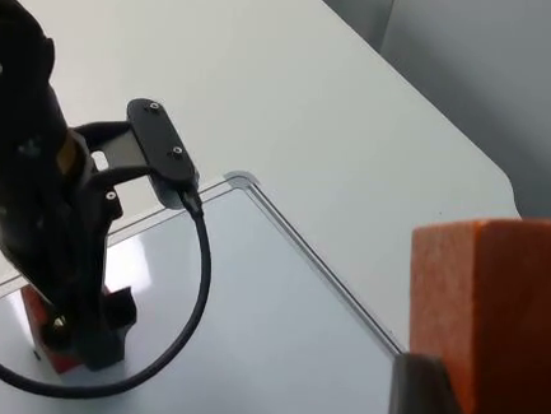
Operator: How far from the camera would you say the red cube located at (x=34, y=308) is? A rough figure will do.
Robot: The red cube located at (x=34, y=308) sits about 50 centimeters away.
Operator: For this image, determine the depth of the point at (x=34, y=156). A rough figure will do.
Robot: It's roughly 40 centimeters from the lens.
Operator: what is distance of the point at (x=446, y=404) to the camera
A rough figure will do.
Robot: The depth is 10 centimeters.
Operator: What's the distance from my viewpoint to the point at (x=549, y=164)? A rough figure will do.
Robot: Roughly 77 centimeters.
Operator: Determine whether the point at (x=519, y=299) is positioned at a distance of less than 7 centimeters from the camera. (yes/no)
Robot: No.
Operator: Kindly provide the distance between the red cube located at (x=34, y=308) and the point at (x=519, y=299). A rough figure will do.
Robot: They're about 44 centimeters apart.
